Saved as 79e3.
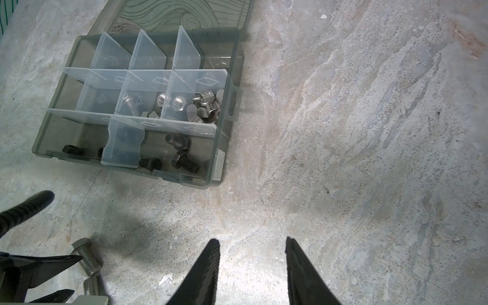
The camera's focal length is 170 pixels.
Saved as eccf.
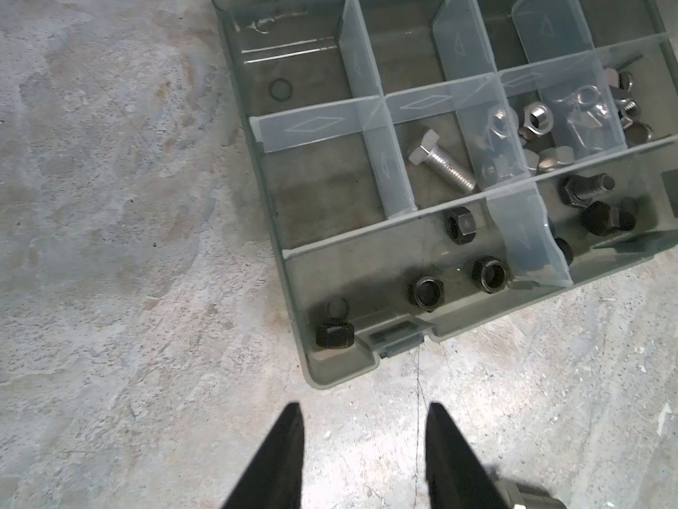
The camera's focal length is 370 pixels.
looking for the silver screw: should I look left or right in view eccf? right
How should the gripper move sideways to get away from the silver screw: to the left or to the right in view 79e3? right
